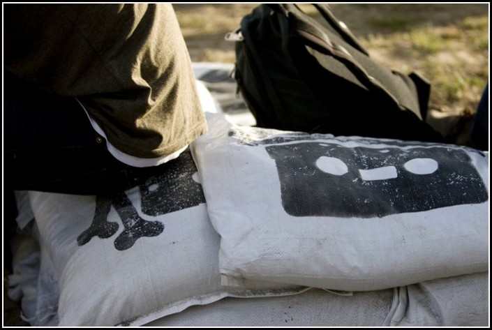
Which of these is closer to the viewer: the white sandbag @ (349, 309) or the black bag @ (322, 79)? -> The white sandbag
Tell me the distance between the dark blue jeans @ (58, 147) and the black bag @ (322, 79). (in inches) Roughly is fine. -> 19 inches
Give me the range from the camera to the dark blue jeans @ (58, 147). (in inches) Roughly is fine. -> 45 inches
